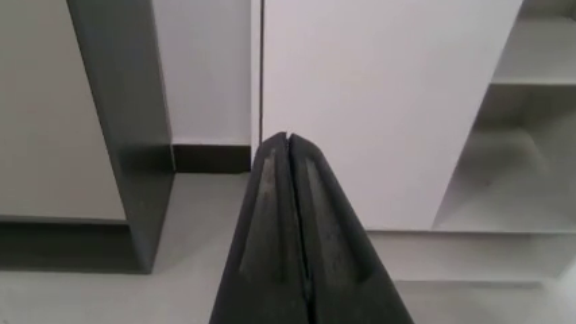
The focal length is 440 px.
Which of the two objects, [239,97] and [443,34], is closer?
[443,34]

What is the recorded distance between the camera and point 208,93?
827 millimetres

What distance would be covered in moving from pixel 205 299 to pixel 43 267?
28.1 cm

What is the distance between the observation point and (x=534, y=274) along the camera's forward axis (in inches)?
29.59

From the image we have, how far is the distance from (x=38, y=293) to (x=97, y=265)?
0.336 ft

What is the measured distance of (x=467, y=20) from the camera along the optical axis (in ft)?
1.503

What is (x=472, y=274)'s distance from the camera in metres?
0.746

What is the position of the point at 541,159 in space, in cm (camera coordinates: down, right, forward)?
(-0.3, 42.9, 77.9)

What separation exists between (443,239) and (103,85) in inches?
23.33

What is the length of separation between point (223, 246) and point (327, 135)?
34.3 cm

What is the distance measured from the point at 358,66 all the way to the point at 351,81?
19 mm

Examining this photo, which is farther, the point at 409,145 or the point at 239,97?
the point at 239,97

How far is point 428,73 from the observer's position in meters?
0.494

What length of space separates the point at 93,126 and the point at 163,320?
0.331 meters

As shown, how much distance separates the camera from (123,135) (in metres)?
0.581

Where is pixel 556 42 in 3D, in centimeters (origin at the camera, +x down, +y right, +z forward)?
(-17.5, 39.2, 67.5)

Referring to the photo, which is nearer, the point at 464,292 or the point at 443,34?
the point at 443,34

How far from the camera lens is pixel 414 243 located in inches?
30.18

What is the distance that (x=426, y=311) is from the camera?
0.720 m

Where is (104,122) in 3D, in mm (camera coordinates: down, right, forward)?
(-49, -225, 521)

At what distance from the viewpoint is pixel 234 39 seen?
0.760m
